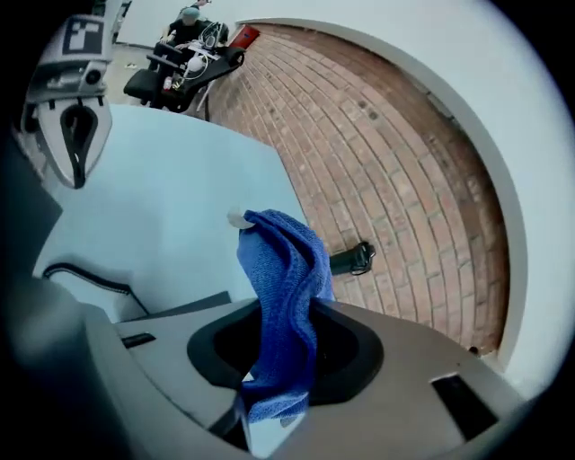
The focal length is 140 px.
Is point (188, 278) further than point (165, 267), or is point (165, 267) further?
point (188, 278)

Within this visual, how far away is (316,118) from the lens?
0.51 m

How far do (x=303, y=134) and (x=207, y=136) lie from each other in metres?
0.42

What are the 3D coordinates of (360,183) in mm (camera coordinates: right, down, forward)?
(260, -158, 437)

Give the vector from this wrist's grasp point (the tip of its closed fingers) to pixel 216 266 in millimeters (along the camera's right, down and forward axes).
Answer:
(-138, 25, 146)

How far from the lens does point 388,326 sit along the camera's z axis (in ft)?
0.16

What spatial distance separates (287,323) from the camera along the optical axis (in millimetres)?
78

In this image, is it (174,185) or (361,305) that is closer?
(174,185)

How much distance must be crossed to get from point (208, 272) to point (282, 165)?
0.57 meters

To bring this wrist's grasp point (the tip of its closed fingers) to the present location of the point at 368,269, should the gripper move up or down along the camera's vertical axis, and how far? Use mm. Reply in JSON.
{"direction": "down", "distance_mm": 77}

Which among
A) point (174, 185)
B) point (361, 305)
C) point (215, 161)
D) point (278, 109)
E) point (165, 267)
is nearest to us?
point (165, 267)

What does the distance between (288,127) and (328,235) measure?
57.7cm

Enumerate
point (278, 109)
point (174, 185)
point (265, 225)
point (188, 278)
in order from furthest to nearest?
point (278, 109)
point (174, 185)
point (188, 278)
point (265, 225)

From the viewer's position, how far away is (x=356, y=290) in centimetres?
46.4

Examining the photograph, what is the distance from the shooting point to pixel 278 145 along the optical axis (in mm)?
650

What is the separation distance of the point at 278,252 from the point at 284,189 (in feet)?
1.61

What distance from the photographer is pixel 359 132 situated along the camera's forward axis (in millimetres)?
413

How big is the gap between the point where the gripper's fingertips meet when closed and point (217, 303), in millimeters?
197

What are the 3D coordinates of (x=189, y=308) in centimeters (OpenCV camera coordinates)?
(-17.1, 14.0, 18.5)

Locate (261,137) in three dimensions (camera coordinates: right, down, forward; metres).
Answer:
(-0.156, -0.546, 0.726)

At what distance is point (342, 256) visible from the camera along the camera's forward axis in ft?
1.46

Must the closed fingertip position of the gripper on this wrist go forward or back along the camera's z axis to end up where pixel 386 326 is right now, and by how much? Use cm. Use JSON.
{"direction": "back", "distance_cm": 5.8}

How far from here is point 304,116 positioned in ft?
1.79

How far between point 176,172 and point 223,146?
0.20m

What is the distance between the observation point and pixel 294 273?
3.67 inches

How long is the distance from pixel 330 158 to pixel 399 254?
0.44 m

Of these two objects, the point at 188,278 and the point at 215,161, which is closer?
the point at 188,278
